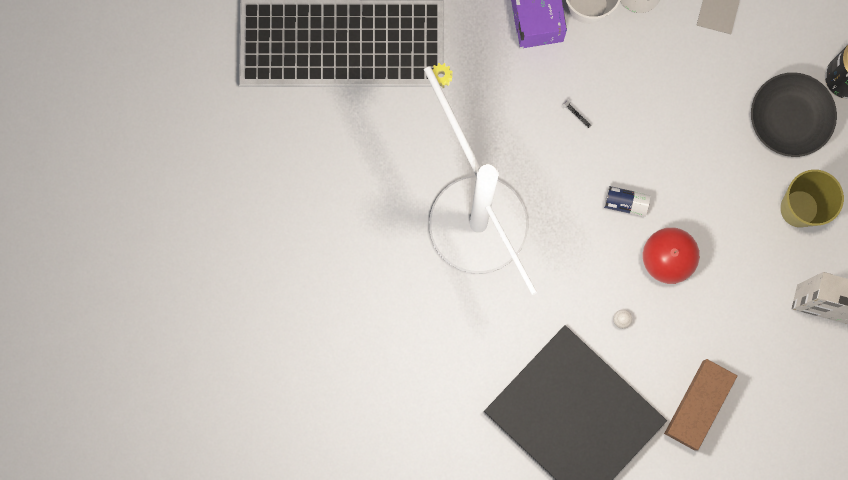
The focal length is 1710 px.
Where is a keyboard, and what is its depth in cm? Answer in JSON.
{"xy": [339, 42], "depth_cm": 250.8}
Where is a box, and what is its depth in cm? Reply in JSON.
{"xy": [700, 404], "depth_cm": 241.3}
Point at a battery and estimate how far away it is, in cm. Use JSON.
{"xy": [627, 201], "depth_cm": 245.9}
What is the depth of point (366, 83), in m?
2.50
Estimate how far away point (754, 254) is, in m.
2.48
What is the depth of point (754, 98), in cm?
248.6
